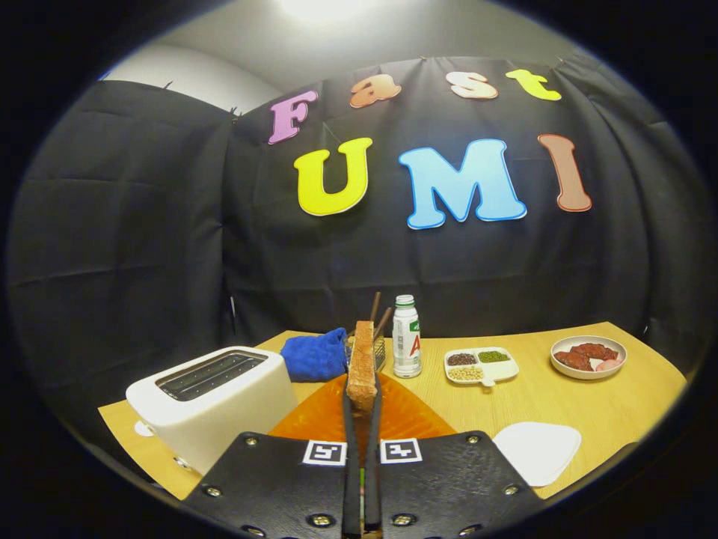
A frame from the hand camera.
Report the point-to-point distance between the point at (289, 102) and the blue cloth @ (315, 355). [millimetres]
1217 millimetres

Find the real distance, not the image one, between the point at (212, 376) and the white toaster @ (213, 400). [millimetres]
65 millimetres

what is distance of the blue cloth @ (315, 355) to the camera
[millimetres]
507 millimetres

